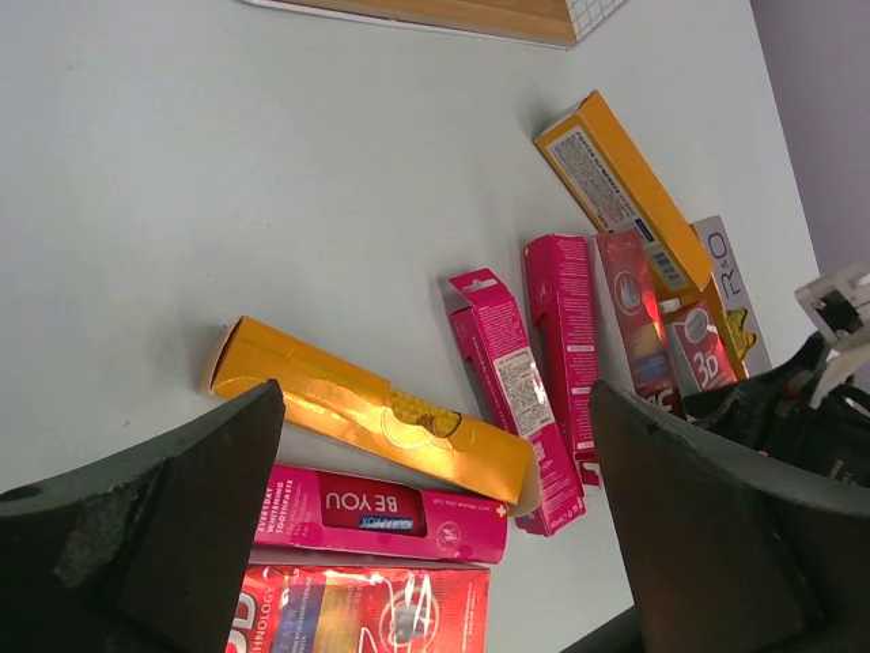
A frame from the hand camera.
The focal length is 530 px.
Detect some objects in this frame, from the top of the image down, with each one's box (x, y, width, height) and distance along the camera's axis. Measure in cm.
- yellow cardboard box: [536, 91, 176, 210]; 41.8 cm
- red cardboard box: [594, 230, 91, 188]; 40.9 cm
- pink cardboard box: [525, 234, 73, 226]; 37.9 cm
- pink cardboard box: [450, 268, 135, 268]; 34.7 cm
- red cardboard box: [665, 302, 72, 93]; 45.3 cm
- yellow cardboard box: [203, 317, 337, 199]; 26.5 cm
- pink cardboard box: [254, 465, 253, 98]; 30.7 cm
- red cardboard box: [226, 565, 263, 88]; 24.8 cm

